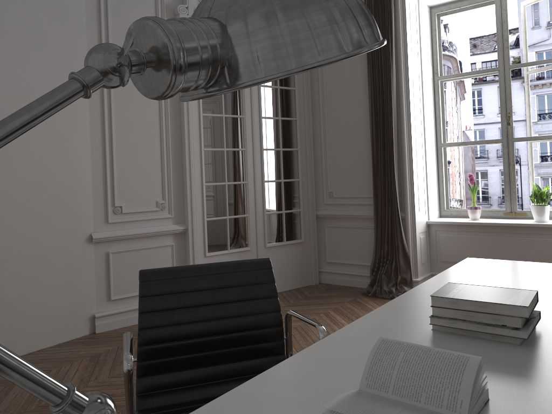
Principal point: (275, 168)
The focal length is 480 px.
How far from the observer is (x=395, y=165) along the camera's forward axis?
471 centimetres

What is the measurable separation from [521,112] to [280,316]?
22.7 feet

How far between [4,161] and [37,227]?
542 mm

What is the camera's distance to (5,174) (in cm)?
342

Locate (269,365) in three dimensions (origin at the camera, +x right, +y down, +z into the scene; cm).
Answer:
(-2, 69, 168)

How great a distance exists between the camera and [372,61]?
16.1 ft

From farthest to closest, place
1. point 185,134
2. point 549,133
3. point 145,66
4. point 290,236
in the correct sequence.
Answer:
point 549,133
point 290,236
point 185,134
point 145,66

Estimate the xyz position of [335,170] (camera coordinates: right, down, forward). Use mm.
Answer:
(654, 19, 5276)

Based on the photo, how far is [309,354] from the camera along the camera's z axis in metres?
1.26

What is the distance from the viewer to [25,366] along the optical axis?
308mm

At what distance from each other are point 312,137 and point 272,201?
888mm

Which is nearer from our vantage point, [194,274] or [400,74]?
[194,274]

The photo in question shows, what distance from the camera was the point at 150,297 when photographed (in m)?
1.60

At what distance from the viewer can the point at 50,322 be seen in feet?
11.9

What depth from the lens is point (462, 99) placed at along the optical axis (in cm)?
775

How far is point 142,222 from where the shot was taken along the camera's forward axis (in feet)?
13.8

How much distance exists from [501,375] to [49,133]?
139 inches

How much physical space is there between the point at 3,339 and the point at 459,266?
309 centimetres

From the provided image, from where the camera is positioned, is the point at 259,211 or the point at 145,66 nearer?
the point at 145,66

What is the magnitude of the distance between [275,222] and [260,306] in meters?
3.34

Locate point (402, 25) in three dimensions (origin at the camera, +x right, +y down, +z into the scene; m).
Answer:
(1.27, -1.43, 4.76)

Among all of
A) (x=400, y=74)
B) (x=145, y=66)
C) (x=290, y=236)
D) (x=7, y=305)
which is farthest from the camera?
(x=290, y=236)

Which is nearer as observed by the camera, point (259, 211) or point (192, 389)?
point (192, 389)
